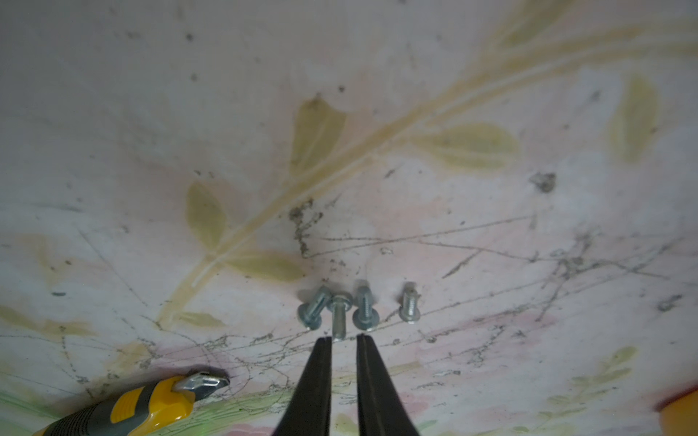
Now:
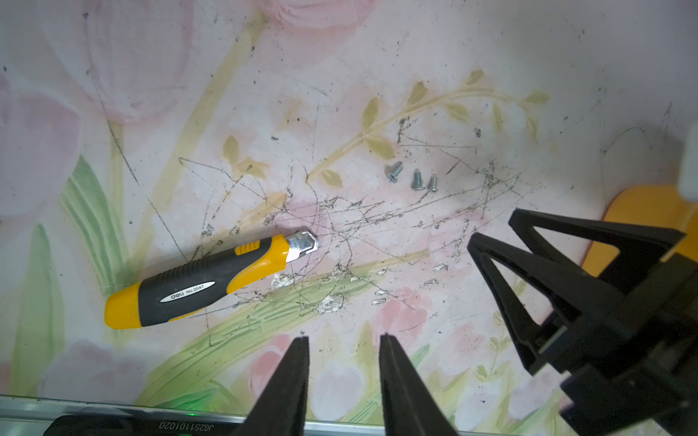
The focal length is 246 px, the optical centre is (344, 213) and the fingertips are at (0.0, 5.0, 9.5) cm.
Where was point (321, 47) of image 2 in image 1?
out of view
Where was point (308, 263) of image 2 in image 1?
[230, 387]
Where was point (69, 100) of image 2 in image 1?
out of view
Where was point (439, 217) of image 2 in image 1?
[434, 331]
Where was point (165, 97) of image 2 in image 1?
out of view
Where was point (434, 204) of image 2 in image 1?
[420, 318]
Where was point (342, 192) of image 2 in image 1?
[231, 330]
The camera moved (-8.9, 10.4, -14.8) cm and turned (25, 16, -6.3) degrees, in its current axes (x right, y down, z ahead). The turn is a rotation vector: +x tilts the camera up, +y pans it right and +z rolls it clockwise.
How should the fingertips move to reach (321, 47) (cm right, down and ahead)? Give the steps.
Same point in image 1: out of view, so can't triangulate
Depth ≈ 18.7 cm
Right of the camera ≈ -1.7 cm
Down from the camera ≈ -11.9 cm
Offset = (right, down, depth) − fingertips = (-1.7, -11.9, 18.7) − (0.0, 5.0, 9.5) = (-1.7, -16.9, 9.2) cm
Would closing now pinch that exact spot? no
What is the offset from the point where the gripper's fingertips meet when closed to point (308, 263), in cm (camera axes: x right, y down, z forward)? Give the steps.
Same point in image 1: (230, 387)
Lens distortion: small
Without the rotation = (230, 387) rotated by (-25, -16, 6.3) degrees = (-73, 738)
Shift in y = 738 − 263 = 475 px
Pixels from centre = 738 − 213 = 525 px
Depth = (focal length × move down − pixels from centre × move ahead) / shift = (246 × 10.4 − 525 × (-14.8)) / 475 = (2558.4 − (-7770)) / 475 = 10328.4 / 475 = 21.7 cm
Right of the camera ≈ -3.2 cm
Down from the camera ≈ 4.2 cm
Offset = (right, down, depth) − fingertips = (-3.2, 4.2, 21.7) − (0.0, 5.0, 9.5) = (-3.2, -0.8, 12.2) cm
Would closing now pinch that exact spot? no
